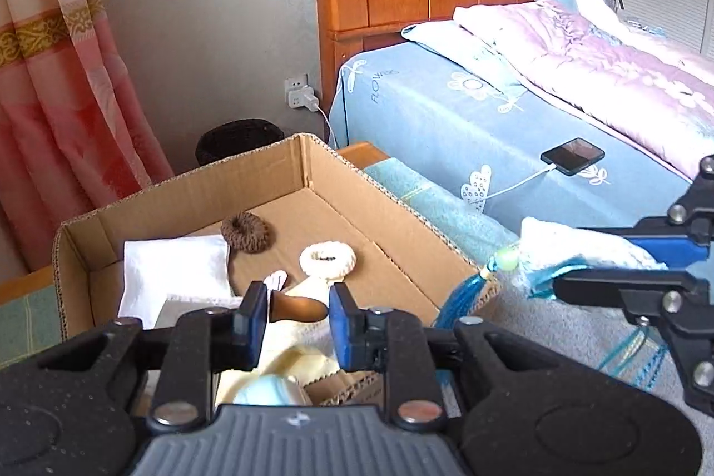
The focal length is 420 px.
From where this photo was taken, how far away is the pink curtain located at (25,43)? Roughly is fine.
54cm.
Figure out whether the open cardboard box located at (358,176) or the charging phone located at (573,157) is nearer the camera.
The open cardboard box.
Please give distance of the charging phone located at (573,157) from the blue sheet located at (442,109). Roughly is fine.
30cm.
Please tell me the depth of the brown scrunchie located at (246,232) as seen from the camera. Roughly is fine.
36cm.
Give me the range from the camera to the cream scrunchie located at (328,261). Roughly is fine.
32cm.
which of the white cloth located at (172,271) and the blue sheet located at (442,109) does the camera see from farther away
The blue sheet.
